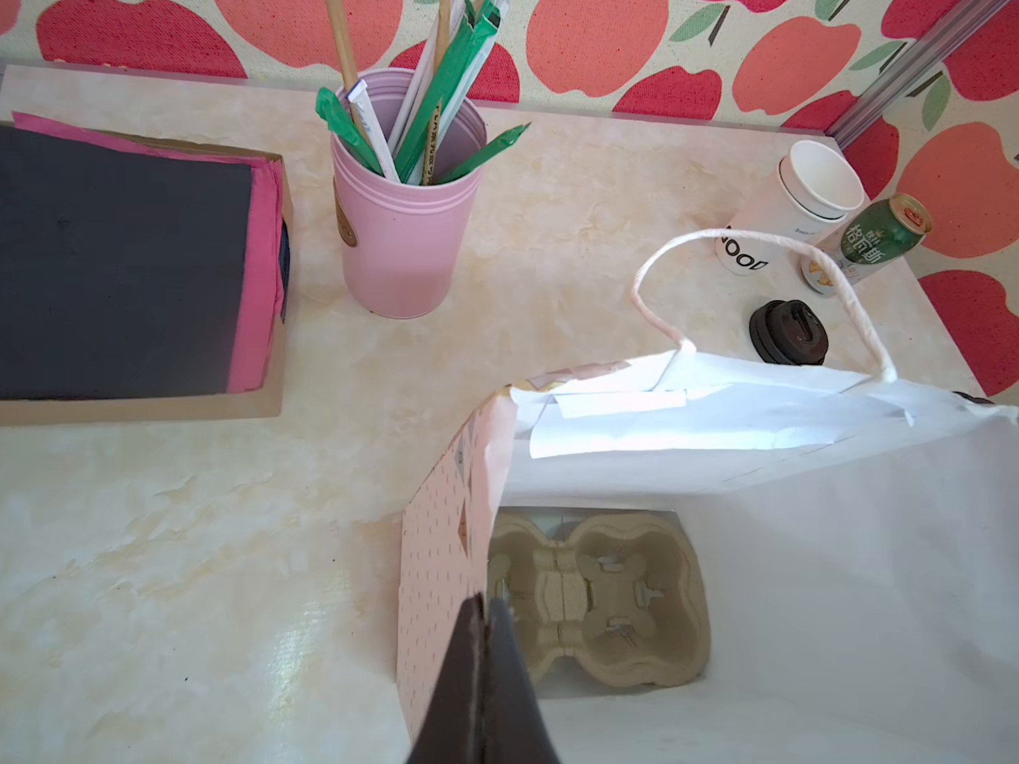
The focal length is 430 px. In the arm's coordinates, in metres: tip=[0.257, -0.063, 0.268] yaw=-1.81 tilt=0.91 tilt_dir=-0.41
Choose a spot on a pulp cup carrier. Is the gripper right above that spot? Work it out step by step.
Pulp cup carrier: at (602, 596)
Where the gripper would land: (405, 593)
Offset right in the image ≈ 0.144 m
Offset up in the image ≈ -0.003 m
Image right, in the arm's axes = (cos(yaw), sin(yaw)) = (cos(-1.81), sin(-1.81)) = (-0.237, -0.972)
Image up, in the arm's axes = (-sin(yaw), cos(yaw)) = (0.972, -0.237)
Move = offset right * image right + offset up * image up = 0.144 * (-0.237, -0.972) + (-0.003) * (0.972, -0.237) = (-0.037, -0.139) m
Target = tip + move = (0.257, -0.063) + (-0.037, -0.139) = (0.220, -0.202) m
Distance to move = sqrt((-0.037)^2 + (-0.139)^2) = 0.144 m
Lined up (within 0.02 m)? 0.144 >= 0.02, so no
